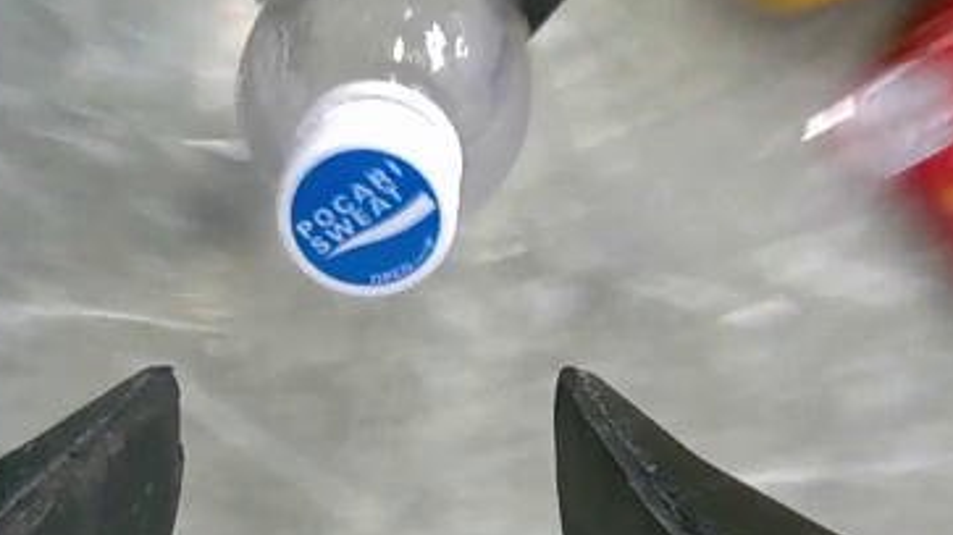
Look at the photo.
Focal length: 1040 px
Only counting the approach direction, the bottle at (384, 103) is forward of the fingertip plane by 4.8 cm.
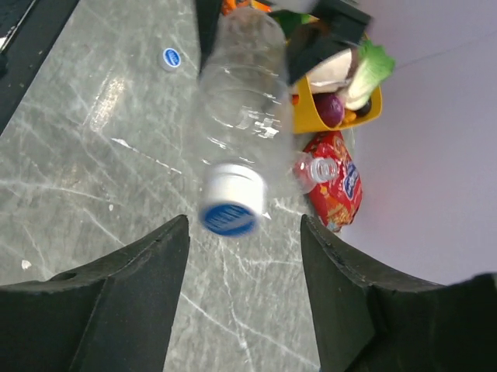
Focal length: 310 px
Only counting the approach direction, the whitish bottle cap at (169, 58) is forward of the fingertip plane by 35.4 cm.
